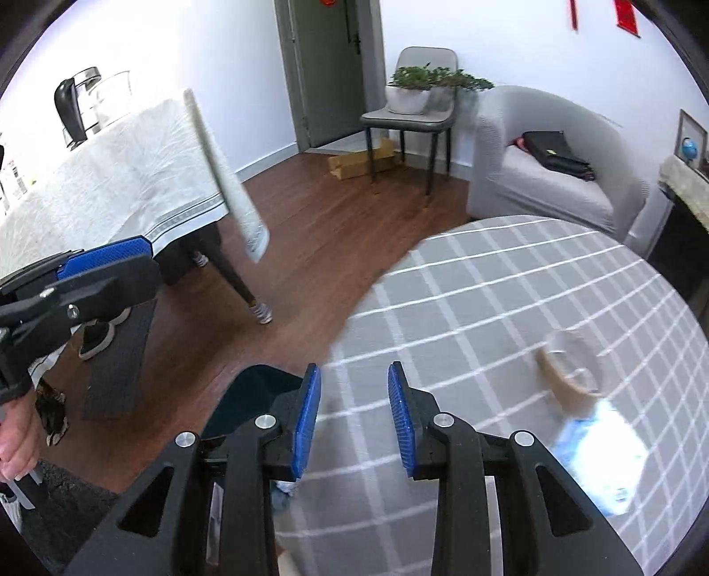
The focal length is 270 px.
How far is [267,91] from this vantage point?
61.46 inches

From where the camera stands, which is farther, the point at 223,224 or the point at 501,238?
the point at 223,224

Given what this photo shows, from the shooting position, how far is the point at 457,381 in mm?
151

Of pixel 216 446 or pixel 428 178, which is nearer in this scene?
pixel 216 446

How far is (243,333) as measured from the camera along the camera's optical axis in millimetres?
852

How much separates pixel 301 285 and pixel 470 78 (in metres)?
1.260

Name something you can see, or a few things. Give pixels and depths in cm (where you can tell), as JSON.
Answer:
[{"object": "dark mat", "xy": [114, 350]}, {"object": "blue-white packet", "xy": [599, 443]}, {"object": "brown tape roll", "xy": [567, 376]}, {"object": "tabletop", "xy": [488, 310], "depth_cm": 18.4}]

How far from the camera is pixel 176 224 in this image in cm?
44.5

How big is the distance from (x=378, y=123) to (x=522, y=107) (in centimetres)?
71.5

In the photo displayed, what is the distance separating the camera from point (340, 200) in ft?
4.554

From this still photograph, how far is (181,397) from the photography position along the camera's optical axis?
69.7 cm

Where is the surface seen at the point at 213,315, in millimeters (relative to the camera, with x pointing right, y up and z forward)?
(-522, -65, 918)

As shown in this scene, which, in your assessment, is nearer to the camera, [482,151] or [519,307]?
[519,307]

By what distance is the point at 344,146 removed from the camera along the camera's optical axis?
204.9cm

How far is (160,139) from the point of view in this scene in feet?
1.101

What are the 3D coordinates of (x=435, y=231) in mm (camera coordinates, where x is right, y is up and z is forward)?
(358, 292, 1126)

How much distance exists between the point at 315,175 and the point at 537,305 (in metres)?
1.765

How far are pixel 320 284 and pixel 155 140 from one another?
72.3 cm
